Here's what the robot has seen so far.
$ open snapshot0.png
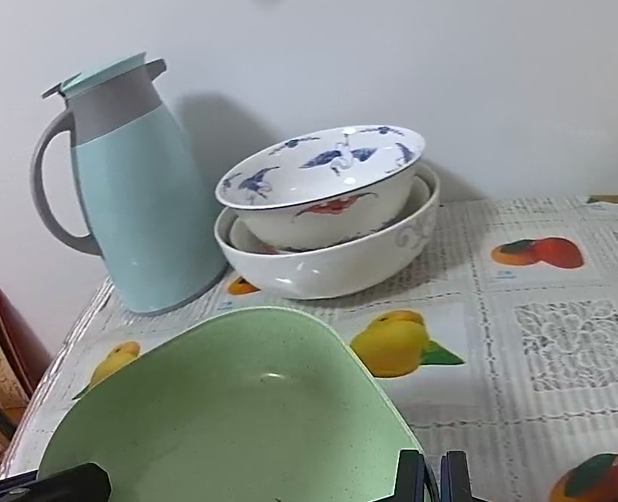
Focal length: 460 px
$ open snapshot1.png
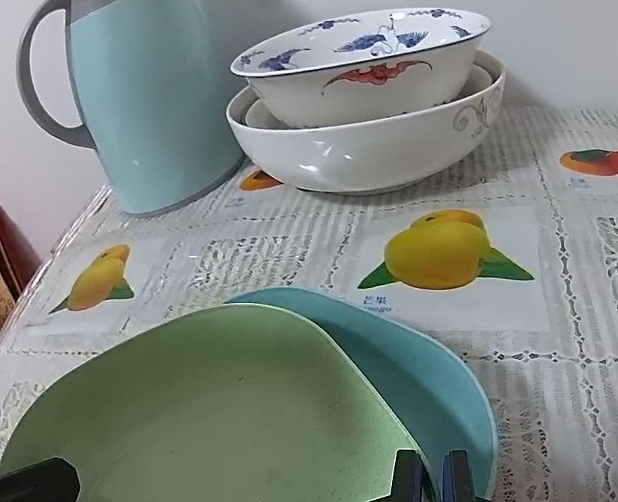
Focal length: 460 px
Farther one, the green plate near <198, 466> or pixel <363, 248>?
pixel <363, 248>

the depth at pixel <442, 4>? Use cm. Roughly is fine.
37 centimeters

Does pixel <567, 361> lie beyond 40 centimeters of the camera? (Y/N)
N

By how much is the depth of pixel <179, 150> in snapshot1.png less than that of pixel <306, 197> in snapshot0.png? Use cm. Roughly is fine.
11 centimeters

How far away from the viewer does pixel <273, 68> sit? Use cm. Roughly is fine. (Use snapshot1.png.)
35 centimeters

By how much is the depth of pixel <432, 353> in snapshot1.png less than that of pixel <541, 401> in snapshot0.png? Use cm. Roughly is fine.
7 centimeters

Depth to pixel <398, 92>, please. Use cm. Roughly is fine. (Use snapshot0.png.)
46 centimeters

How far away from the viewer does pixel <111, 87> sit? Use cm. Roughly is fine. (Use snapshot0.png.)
36 centimeters

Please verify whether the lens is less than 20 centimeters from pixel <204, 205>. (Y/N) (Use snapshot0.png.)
N

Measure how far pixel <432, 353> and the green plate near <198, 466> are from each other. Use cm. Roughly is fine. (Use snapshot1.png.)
10 centimeters

